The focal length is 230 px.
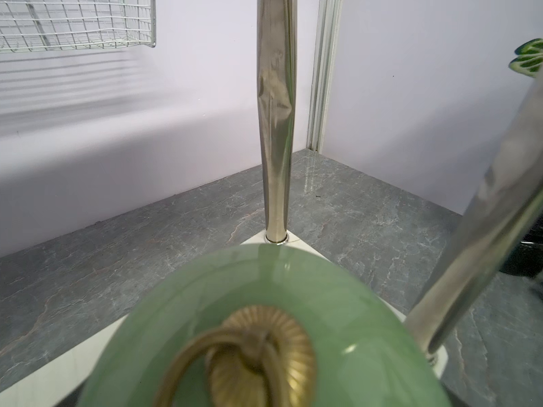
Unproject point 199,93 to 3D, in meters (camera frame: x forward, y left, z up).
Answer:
(0.460, 0.151, 0.213)

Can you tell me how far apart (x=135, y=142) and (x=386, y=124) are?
53.1 centimetres

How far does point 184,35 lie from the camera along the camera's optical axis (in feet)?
1.329

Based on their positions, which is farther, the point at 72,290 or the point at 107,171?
the point at 107,171

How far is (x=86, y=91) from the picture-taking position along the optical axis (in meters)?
0.345

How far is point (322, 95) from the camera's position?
624 mm

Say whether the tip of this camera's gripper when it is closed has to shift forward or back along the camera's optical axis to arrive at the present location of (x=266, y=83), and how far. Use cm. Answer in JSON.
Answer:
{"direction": "forward", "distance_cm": 4.7}

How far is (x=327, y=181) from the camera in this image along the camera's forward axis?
0.531 meters

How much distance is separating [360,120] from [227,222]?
0.403 metres

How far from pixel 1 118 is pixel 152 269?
0.967ft

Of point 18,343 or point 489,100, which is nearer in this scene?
point 18,343

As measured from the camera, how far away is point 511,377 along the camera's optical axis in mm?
239

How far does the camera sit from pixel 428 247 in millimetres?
375

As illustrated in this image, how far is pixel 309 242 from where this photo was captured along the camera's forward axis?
0.376 m

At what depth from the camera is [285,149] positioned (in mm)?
172

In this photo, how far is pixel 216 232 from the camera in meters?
0.388

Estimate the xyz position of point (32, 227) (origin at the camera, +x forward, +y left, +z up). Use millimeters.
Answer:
(361, 411, -38)

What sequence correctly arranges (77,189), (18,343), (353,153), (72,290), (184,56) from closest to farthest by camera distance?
1. (18,343)
2. (72,290)
3. (77,189)
4. (184,56)
5. (353,153)

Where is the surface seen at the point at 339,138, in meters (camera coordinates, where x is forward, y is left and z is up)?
(0.627, -0.180, 0.164)

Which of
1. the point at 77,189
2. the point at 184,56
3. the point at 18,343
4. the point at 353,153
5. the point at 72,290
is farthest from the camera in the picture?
the point at 353,153

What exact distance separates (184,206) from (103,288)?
19.0 cm

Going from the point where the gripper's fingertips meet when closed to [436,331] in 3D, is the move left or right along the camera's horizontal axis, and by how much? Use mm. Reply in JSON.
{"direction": "right", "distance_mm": 118}

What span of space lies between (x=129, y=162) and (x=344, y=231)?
418 mm

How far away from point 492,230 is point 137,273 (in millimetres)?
368

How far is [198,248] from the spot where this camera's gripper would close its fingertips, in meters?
0.285

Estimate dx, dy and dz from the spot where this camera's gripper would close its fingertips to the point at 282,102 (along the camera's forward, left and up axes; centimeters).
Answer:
(5.2, -1.4, 11.0)

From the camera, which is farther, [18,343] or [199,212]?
[199,212]
